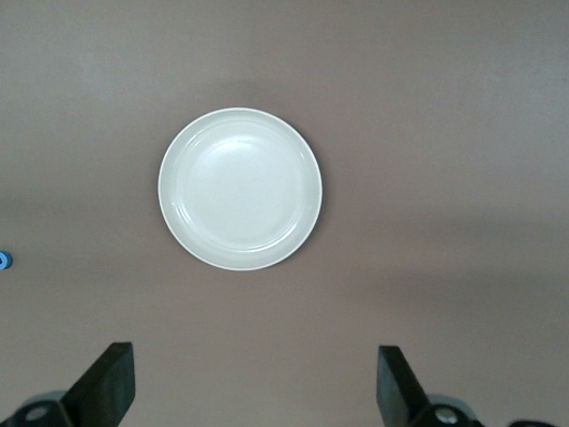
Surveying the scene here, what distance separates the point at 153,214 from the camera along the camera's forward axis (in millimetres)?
538

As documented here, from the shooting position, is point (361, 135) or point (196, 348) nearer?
point (361, 135)

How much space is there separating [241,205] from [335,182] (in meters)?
0.122

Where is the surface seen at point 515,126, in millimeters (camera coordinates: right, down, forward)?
(278, -105, 491)

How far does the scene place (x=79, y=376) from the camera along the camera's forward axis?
59.3 centimetres

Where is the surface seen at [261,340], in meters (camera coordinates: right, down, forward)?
(-0.030, 0.172, 0.565)

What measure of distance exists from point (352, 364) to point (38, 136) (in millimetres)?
508

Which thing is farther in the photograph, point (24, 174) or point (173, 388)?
point (173, 388)

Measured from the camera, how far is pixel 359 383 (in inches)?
22.41

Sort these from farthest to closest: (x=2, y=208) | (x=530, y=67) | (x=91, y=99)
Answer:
(x=2, y=208)
(x=91, y=99)
(x=530, y=67)

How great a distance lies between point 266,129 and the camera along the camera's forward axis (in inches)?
19.54

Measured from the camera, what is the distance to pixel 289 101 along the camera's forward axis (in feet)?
1.642

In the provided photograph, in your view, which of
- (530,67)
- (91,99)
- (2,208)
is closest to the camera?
(530,67)

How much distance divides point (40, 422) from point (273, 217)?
0.428m

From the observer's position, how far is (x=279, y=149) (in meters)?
0.504

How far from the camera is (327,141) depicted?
0.508 metres

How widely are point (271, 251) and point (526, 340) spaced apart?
356 millimetres

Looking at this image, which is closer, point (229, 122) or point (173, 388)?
point (229, 122)

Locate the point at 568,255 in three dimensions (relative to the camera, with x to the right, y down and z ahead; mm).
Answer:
(359, 53, 518)

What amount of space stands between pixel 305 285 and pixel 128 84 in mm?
339

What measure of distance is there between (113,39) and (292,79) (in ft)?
0.733

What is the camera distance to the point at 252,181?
517 millimetres

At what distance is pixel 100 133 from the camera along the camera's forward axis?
0.521 metres
